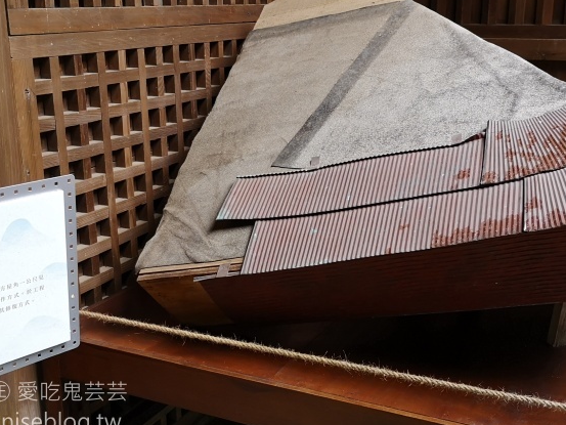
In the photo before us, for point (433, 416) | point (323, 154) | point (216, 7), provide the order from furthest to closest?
point (216, 7)
point (323, 154)
point (433, 416)

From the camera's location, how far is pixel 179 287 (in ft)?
5.98

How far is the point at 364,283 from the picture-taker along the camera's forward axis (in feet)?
5.29

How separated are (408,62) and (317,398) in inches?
38.1

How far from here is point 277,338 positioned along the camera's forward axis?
6.63ft

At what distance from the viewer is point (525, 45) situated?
13.0 ft

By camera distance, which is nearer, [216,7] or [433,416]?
[433,416]

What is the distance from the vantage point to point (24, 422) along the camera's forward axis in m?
1.98

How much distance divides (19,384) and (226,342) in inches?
22.3

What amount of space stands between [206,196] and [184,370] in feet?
1.51

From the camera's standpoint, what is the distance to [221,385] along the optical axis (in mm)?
1764

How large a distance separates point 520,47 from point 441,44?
2049 mm

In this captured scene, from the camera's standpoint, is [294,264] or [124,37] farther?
[124,37]

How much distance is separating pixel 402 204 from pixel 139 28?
991mm

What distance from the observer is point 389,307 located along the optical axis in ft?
5.45

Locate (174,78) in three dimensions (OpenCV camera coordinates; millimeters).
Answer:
(-330, -405, 2394)

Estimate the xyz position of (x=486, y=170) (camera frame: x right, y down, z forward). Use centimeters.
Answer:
(43, -9, 164)

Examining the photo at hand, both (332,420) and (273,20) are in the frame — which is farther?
(273,20)

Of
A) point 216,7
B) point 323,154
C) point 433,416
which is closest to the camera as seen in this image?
point 433,416

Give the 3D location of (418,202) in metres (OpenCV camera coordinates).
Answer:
(0.28, -0.02, 1.63)

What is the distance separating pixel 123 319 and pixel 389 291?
74 centimetres

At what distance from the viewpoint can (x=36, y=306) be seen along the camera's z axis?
5.05ft

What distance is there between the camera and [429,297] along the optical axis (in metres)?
1.59
